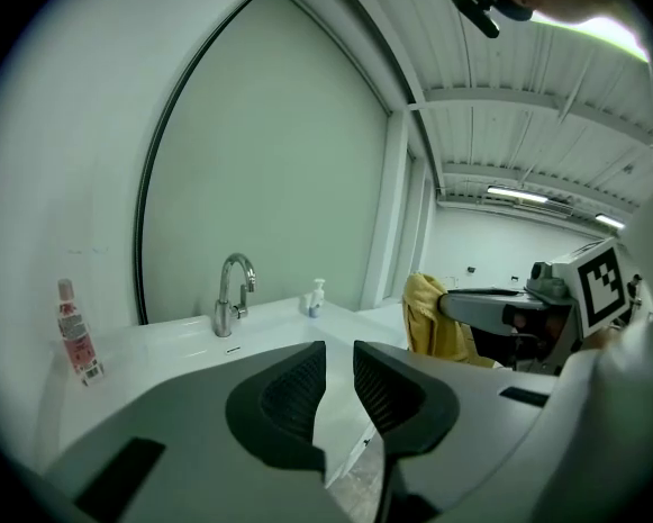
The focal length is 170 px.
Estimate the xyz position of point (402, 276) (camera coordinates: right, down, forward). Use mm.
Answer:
(1114, 219, 2340)

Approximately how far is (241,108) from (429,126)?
2186 mm

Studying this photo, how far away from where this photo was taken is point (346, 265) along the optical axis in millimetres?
1306

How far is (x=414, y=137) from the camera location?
5.679 feet

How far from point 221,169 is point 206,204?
142 millimetres

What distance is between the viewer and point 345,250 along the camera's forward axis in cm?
124.9

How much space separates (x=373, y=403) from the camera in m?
0.076

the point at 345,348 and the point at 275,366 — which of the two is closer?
the point at 275,366

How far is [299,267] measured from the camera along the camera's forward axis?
0.932 meters

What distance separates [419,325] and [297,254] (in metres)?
0.783

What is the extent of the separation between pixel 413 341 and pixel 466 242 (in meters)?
4.424

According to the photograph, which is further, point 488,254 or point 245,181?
point 488,254

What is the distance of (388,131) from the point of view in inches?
56.03

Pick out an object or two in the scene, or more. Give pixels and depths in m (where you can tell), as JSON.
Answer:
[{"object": "soap dispenser", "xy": [315, 298], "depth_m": 0.698}, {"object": "small bottle", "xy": [74, 333]}]

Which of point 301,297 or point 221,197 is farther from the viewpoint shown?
point 301,297

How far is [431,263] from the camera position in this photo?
12.149ft

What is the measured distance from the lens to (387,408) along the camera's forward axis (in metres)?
0.065

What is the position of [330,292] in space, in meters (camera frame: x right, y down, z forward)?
(0.031, 0.227, 1.210)
